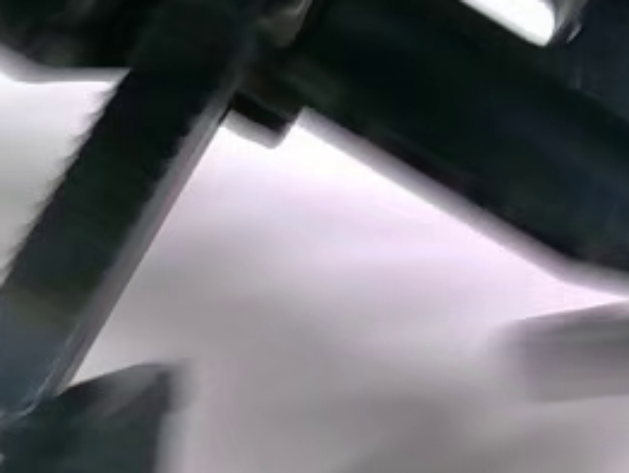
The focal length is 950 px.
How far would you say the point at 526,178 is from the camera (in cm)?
8.1

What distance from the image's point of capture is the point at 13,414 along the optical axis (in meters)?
0.09

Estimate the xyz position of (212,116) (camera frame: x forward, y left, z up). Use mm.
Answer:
(93, 10, 11)

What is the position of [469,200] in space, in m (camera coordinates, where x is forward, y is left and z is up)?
(0.085, -0.014, 0.003)

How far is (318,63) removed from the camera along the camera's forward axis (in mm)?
90

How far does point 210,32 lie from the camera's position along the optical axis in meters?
0.09

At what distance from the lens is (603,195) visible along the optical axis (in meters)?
0.08

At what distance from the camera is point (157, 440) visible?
0.287 ft

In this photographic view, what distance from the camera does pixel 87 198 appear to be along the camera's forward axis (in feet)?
0.30

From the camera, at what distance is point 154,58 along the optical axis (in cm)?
9.1

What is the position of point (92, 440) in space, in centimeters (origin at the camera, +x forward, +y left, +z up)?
(7.6, 1.8, -1.6)

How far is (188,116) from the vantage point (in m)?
0.09
